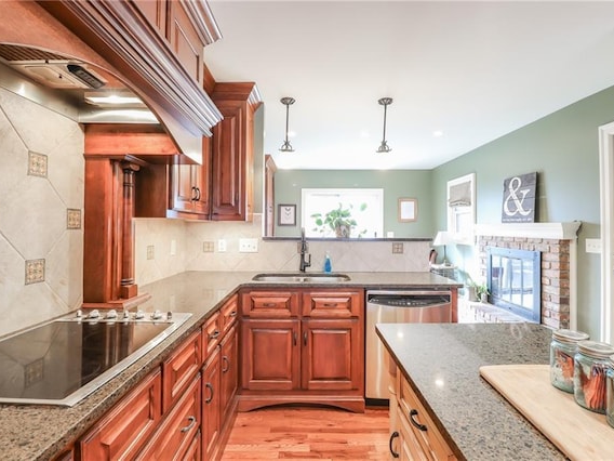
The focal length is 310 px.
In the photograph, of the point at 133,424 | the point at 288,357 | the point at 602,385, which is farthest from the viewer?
the point at 288,357

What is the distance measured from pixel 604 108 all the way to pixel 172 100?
3.53 meters

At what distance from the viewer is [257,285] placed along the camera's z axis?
2.20 metres

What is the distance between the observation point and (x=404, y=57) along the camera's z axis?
7.09ft

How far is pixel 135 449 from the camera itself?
0.84 meters

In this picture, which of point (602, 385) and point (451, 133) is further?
point (451, 133)

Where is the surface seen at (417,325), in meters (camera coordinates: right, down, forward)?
(0.46, 0.39, 1.30)

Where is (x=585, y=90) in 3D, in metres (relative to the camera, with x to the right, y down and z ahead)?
(2.43, -1.23, 2.78)

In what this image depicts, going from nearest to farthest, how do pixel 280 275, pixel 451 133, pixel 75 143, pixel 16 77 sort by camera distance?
pixel 16 77 < pixel 75 143 < pixel 280 275 < pixel 451 133

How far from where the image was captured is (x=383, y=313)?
7.24 feet

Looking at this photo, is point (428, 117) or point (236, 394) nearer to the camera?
point (236, 394)

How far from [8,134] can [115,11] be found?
2.45 ft

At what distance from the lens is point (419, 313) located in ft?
7.23

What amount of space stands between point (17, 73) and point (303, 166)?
5.19 m

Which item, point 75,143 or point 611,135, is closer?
point 75,143

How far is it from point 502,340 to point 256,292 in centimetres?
150

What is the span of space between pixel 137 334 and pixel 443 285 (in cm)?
195

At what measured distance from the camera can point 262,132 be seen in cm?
283

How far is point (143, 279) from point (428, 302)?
1.95m

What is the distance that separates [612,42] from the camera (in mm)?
2053

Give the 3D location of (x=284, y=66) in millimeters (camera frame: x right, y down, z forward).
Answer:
(-163, -1198, 2281)

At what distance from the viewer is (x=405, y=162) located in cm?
581

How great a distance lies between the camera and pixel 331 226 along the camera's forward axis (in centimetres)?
301
